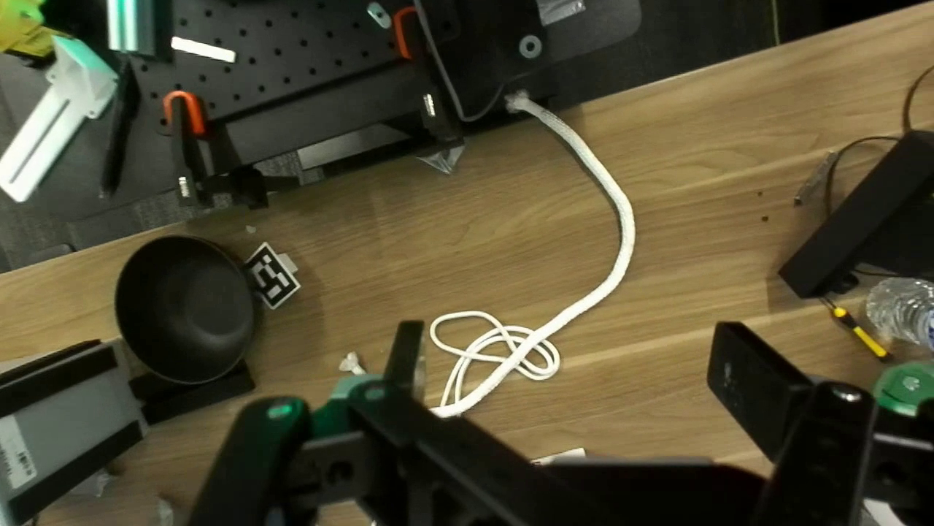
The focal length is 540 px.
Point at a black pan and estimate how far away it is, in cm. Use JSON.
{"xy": [185, 311], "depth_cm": 66.6}
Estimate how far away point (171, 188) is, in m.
0.548
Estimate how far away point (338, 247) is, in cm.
64.5
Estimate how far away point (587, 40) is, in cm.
46.7
